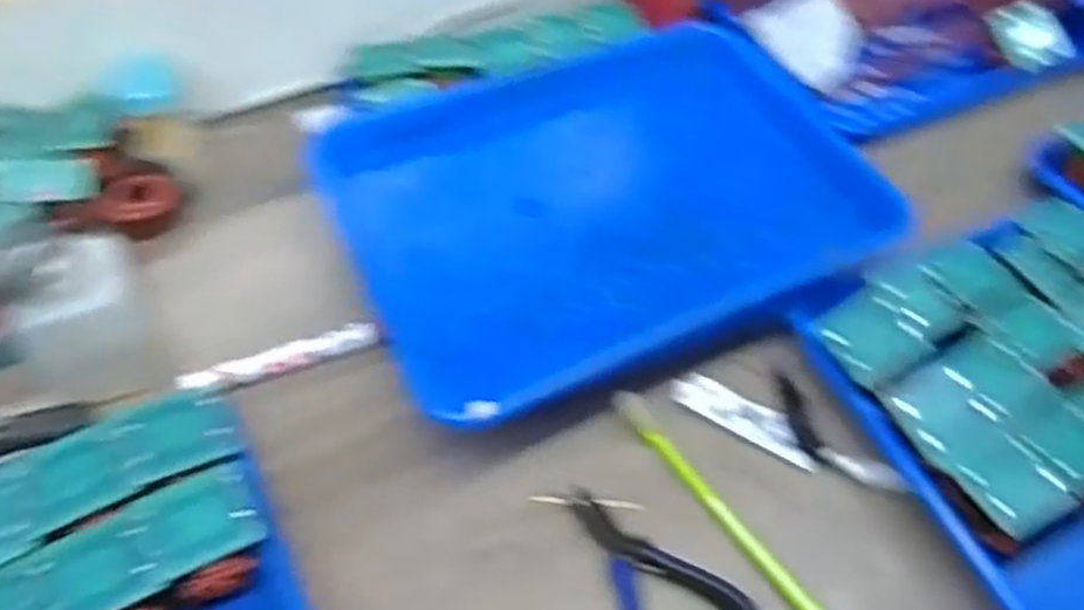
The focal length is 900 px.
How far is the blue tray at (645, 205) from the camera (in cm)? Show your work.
Edges: (365, 299), (824, 112)
True size: about 32.5 cm
Size in the image = sqrt((824 - 365)^2 + (299 - 112)^2) = 496 px
Distance from the camera = focal length * true size / size in the image = 900 * 32.5 / 496 = 59.0 cm
